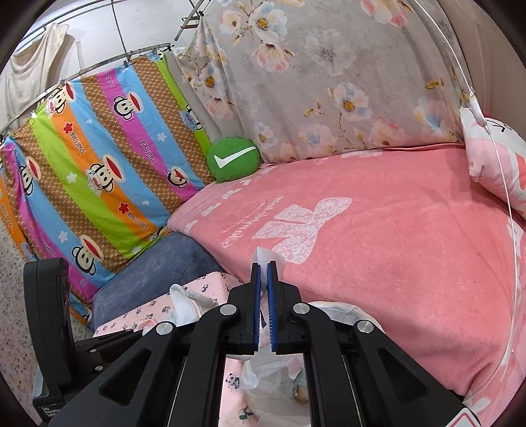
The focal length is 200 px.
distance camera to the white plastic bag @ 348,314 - 31.6 centimetres
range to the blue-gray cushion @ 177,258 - 85.8 centimetres
